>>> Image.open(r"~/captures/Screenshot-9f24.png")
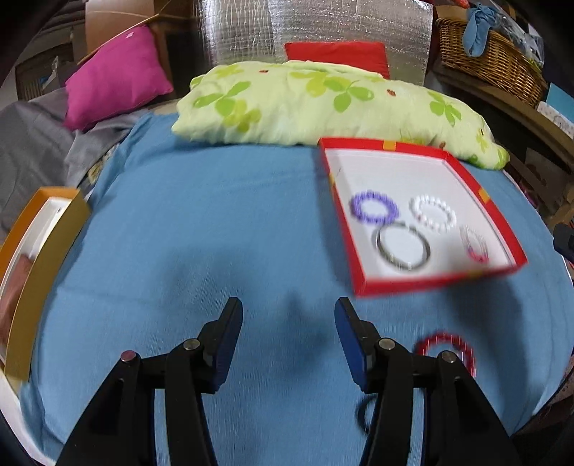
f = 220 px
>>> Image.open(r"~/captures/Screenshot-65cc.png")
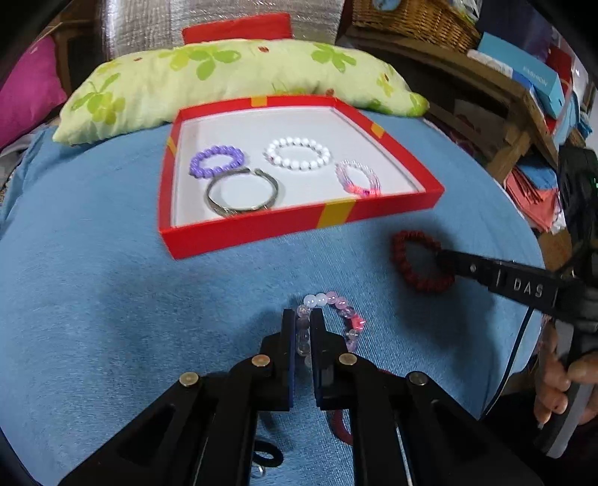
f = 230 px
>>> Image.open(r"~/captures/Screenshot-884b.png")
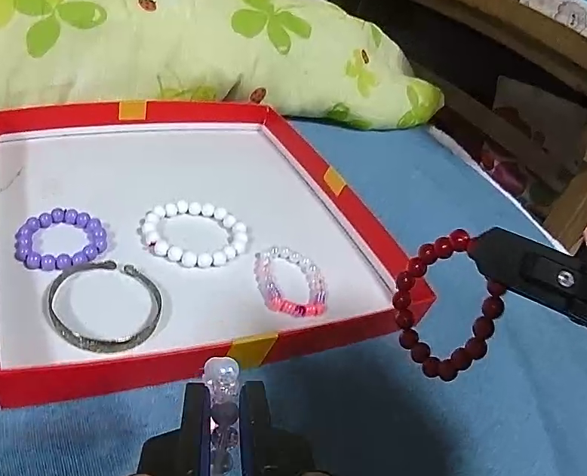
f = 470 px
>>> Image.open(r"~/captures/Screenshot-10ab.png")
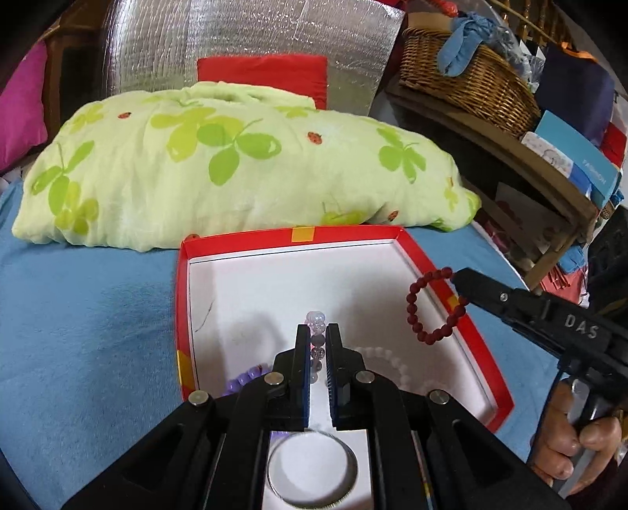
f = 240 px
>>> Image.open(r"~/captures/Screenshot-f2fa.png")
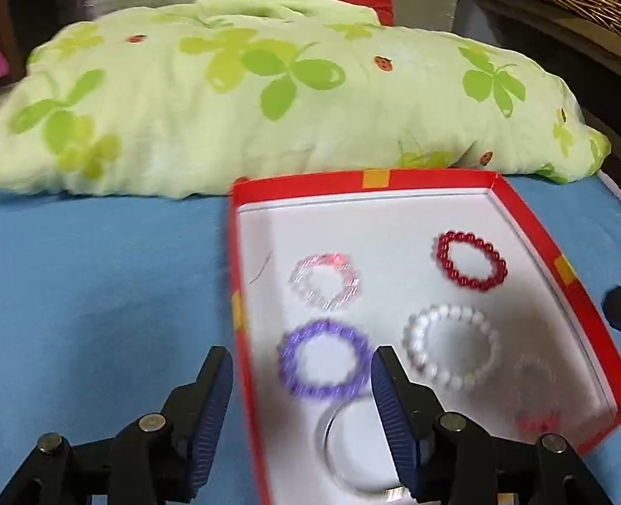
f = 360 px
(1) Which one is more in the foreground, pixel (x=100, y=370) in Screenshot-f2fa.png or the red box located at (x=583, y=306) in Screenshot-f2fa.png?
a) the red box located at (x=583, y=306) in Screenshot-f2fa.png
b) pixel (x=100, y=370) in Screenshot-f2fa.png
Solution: b
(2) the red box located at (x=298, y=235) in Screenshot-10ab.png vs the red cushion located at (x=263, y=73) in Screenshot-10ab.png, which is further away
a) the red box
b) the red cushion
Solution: b
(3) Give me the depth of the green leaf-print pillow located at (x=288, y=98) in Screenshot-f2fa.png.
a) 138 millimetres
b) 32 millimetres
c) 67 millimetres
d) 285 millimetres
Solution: d
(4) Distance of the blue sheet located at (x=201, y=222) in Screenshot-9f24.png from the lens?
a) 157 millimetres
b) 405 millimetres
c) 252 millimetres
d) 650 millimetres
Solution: c
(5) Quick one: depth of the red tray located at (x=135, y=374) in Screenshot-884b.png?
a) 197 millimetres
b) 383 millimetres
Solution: a
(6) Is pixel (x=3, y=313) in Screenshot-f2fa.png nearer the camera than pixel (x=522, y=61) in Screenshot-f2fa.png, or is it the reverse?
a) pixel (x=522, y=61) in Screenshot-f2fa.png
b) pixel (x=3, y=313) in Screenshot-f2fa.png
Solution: b
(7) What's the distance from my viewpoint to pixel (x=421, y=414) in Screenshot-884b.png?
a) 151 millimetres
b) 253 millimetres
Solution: b
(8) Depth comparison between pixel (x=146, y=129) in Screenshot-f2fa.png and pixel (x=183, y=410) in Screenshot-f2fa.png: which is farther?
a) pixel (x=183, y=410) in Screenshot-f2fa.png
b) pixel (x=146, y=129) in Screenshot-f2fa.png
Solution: b
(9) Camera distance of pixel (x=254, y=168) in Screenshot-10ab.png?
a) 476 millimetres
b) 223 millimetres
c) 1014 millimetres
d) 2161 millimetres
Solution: b
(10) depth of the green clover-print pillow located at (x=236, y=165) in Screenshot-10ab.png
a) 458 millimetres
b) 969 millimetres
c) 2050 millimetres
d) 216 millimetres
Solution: d
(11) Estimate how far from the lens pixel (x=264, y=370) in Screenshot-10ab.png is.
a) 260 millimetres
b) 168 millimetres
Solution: b
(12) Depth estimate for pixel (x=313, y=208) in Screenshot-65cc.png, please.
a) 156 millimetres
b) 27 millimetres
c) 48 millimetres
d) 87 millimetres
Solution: a
